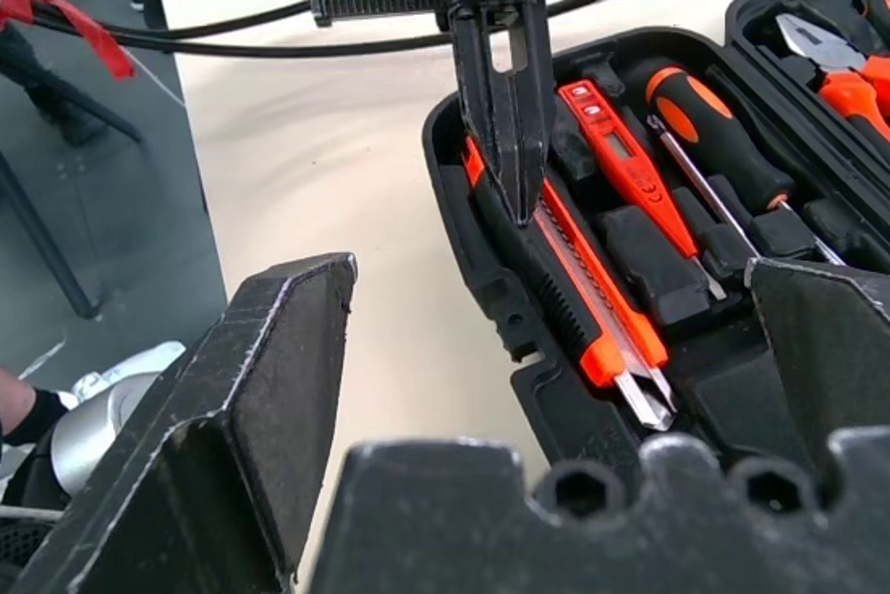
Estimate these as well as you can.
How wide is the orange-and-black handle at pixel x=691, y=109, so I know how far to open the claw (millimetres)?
around 23mm
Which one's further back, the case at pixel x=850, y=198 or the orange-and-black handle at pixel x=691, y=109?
the orange-and-black handle
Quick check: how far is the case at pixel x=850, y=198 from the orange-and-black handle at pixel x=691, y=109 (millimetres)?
around 72mm
